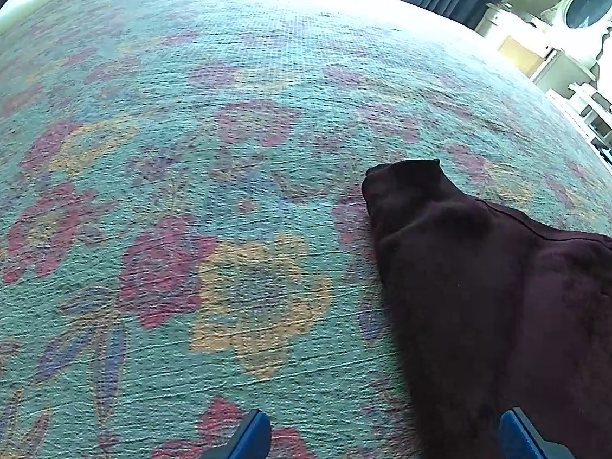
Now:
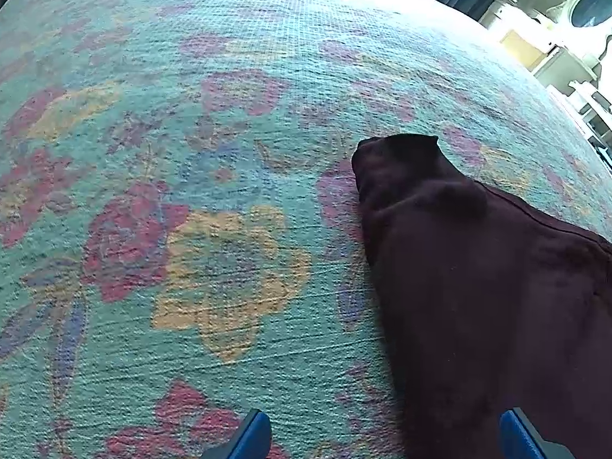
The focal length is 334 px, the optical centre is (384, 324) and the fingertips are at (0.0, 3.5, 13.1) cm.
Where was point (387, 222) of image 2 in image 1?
[394, 247]
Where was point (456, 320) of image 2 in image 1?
[466, 332]
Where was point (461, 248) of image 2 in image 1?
[465, 265]
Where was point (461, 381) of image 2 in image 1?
[468, 386]
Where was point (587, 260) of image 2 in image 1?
[593, 263]
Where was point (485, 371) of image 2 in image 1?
[495, 378]
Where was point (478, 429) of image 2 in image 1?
[484, 431]
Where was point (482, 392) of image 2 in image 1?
[487, 396]
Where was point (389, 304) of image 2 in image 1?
[400, 320]
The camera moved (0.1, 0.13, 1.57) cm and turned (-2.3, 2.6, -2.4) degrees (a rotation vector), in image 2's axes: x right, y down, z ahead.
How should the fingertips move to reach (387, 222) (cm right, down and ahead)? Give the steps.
Same point in image 1: (394, 247)
Lens distortion: small
With the camera's turn undone = (394, 247) rotated by (2.3, -2.6, 2.4) degrees = (382, 233)
Disparity in y = 233 − 222 = 11 px
Pixels from centre = 233 − 324 = -91 px
Depth = (focal length × move down − pixels from centre × move ahead) / disparity = (334 × 0.13 − (-91) × 1.57) / 11 = (43.42 − (-142.87)) / 11 = 186.29 / 11 = 16.9 cm
Right of the camera ≈ 0.2 cm
Down from the camera ≈ -5.4 cm
Offset = (right, down, depth) − fingertips = (0.2, -5.4, 16.9) − (0.0, 3.5, 13.1) = (0.2, -8.9, 3.8) cm
Would the fingertips close on that exact spot? no
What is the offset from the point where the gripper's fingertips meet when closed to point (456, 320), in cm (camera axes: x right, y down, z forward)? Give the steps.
Same point in image 1: (466, 332)
Lens distortion: small
With the camera's turn undone = (466, 332) rotated by (2.3, -2.6, 2.4) degrees = (450, 322)
Disparity in x = 450 − 456 = -6 px, too small to triangulate
Depth ≈ 16.5 cm
Right of the camera = (x − centre x) × depth / focal length = (456 − 384) × 16.5 / 334 = 3.6 cm
Down from the camera = (y − centre y) × depth / focal length = (320 − 324) × 16.5 / 334 = -0.2 cm
Offset = (right, down, depth) − fingertips = (3.6, -0.2, 16.5) − (0.0, 3.5, 13.1) = (3.6, -3.7, 3.4) cm
Would the fingertips close on that exact spot? no
